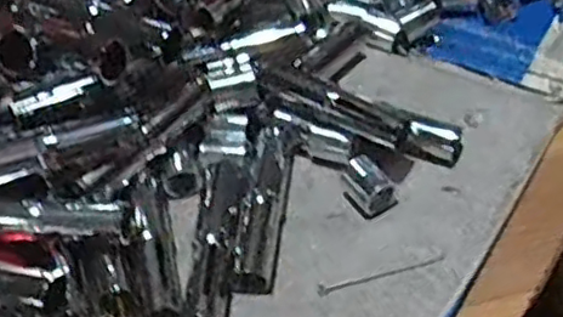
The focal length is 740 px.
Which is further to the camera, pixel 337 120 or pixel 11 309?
pixel 337 120

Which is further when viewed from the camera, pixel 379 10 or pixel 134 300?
pixel 379 10

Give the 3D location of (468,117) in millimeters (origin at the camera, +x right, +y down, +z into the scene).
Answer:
(148, -33, 583)

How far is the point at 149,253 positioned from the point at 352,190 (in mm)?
148

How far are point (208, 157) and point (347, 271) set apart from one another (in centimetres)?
13.5

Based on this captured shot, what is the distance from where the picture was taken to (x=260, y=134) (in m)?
0.561

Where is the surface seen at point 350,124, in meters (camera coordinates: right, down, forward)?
(0.050, -0.025, 0.541)

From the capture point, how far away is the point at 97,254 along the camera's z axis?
0.508m

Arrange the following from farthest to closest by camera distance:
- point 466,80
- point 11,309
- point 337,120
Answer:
point 466,80 → point 337,120 → point 11,309

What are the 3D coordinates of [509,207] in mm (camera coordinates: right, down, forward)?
(160, 34, 511)

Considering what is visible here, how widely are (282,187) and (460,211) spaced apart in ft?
0.429

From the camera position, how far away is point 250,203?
0.518 m

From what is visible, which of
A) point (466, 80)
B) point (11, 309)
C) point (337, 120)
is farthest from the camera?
point (466, 80)

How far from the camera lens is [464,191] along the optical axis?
53.5 centimetres

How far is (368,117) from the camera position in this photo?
0.532 meters

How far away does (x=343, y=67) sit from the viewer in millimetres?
644

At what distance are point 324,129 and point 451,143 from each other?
0.095m

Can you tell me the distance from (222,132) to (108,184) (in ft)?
0.296

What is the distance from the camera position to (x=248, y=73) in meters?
0.557

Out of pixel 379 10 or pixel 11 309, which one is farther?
pixel 379 10

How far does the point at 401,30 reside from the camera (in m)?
0.637

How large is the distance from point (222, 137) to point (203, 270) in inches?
4.48

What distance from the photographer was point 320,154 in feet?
1.826
